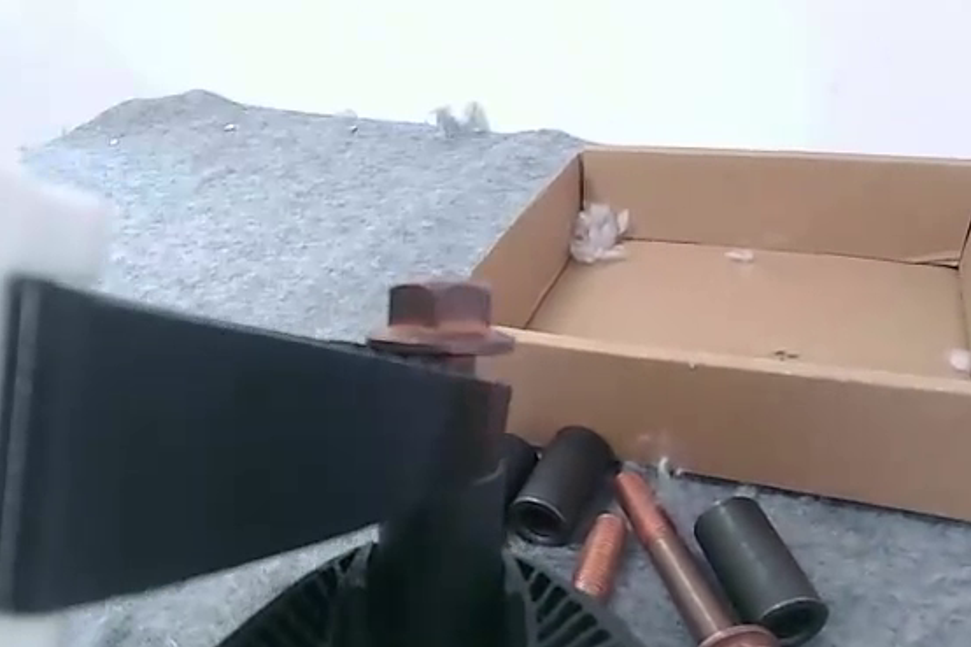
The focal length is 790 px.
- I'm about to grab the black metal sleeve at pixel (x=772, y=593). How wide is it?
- 18mm
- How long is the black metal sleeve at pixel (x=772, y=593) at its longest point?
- 37mm
